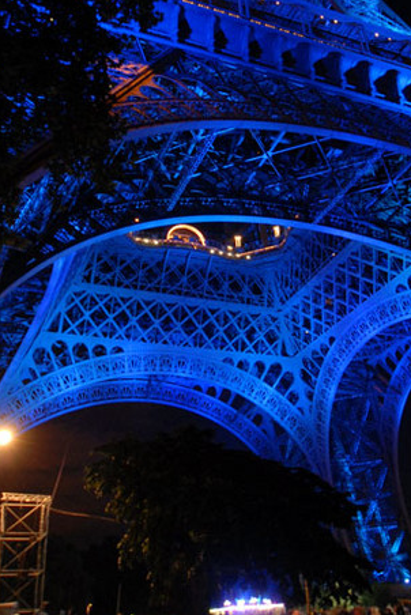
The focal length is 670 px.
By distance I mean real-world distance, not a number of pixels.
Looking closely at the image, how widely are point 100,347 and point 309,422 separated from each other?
45.6ft

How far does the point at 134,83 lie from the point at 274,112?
5.05m

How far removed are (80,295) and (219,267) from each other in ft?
32.3

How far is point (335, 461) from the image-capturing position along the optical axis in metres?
43.9

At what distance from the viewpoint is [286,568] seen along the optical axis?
23.3 metres

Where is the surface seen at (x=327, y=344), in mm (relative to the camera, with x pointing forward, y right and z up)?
(41016, 7478, -2161)

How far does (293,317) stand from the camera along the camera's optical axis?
44659 millimetres

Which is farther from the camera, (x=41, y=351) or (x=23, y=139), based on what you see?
(x=41, y=351)

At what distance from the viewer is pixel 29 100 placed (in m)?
10.4

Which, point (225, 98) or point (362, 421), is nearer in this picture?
point (225, 98)

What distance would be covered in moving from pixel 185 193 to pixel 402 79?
1047cm

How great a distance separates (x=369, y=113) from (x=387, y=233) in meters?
6.13

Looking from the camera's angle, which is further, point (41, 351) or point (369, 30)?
point (41, 351)

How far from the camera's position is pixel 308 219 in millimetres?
28203

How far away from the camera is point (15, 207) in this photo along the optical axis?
1046 centimetres

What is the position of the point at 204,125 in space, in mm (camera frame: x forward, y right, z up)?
(19498, -28, 5478)

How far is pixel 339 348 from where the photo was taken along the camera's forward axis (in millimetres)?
39328

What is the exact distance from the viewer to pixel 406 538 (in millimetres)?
43584

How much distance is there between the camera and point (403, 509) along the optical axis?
44.1 m

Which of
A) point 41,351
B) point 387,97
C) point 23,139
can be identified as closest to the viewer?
point 23,139

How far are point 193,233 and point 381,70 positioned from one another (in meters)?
22.5

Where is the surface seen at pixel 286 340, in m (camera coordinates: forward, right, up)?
(44.86, 5.44, -2.07)

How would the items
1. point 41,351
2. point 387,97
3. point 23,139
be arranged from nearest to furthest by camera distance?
point 23,139 → point 387,97 → point 41,351
